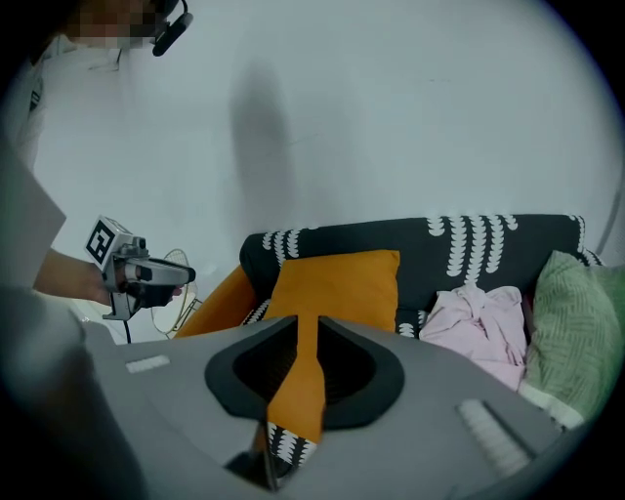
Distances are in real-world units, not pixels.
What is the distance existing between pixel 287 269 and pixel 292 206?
0.22 metres

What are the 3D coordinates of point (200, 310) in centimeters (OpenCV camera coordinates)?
(-44.2, 25.8, 48.6)

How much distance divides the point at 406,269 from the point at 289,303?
13.65 inches

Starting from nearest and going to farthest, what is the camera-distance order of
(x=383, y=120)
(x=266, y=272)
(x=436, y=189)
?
(x=383, y=120) → (x=436, y=189) → (x=266, y=272)

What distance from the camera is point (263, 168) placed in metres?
0.47

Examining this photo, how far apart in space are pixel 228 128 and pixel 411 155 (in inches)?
23.49

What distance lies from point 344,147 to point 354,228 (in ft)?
0.76

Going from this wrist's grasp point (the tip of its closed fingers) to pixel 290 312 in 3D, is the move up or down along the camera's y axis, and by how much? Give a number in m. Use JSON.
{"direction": "down", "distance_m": 0.120}

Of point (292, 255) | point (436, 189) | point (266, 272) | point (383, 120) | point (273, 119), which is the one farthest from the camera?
point (266, 272)

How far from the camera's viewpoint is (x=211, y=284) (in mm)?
1109

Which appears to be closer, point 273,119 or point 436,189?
point 436,189

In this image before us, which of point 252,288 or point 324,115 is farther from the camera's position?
point 252,288

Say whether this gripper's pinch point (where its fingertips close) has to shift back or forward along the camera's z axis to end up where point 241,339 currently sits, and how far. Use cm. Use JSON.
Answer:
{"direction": "back", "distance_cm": 3.6}

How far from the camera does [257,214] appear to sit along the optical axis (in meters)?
0.59

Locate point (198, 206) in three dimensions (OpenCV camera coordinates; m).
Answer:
(-0.631, -0.224, 0.702)

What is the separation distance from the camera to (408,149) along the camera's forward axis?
0.28 metres

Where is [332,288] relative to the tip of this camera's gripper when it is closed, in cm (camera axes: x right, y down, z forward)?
(6.6, 6.0, 27.4)

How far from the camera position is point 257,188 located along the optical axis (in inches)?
20.50

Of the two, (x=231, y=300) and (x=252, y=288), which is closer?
(x=231, y=300)

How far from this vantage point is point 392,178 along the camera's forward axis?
0.34 meters

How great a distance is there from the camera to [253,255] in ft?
2.13

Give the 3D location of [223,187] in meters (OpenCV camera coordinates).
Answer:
(-0.380, -0.258, 0.563)

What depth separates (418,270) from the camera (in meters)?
0.36

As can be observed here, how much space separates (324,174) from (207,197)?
0.61 m

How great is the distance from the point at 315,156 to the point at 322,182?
0.08 metres

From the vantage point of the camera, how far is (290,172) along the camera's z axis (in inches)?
17.34

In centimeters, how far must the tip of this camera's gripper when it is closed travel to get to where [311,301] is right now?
28.3
